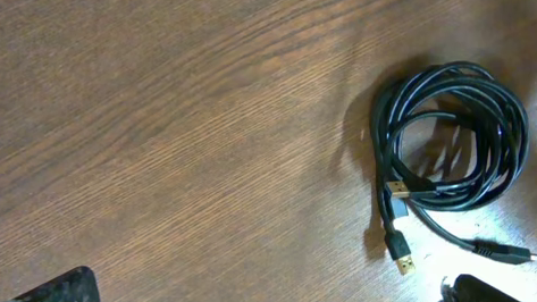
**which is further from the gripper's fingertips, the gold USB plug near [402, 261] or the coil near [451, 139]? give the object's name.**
the coil

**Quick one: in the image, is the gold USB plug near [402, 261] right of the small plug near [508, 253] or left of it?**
left

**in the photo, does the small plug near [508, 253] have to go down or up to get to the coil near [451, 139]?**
up

